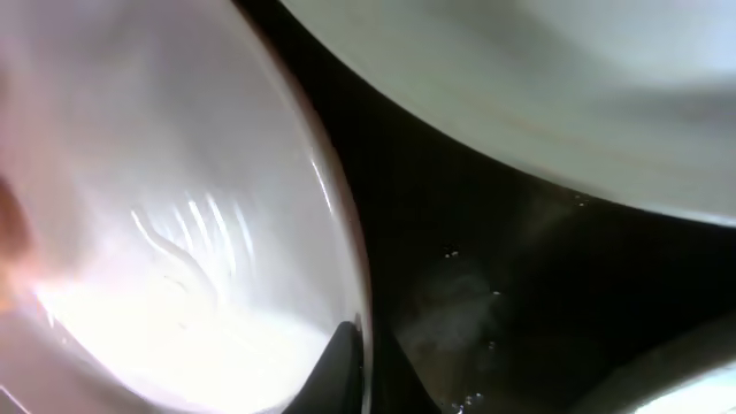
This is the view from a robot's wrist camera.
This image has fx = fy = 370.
Find the depth of the spot at x=215, y=275.
Options: 2.6 centimeters | 11.8 centimeters | 5.5 centimeters | 1.2 centimeters

11.8 centimeters

What distance is there between the spot at x=429, y=340 and the spot at x=708, y=323?
Options: 5.9 centimeters | 1.2 centimeters | 12.9 centimeters | 2.7 centimeters

5.9 centimeters

Say which is nearer to the lens: the spot at x=244, y=129 or the spot at x=708, y=323.
Options: the spot at x=708, y=323 | the spot at x=244, y=129

the spot at x=708, y=323

Depth estimate for the spot at x=414, y=250, please.
Options: 9.3 centimeters | 16.5 centimeters | 29.2 centimeters

9.3 centimeters

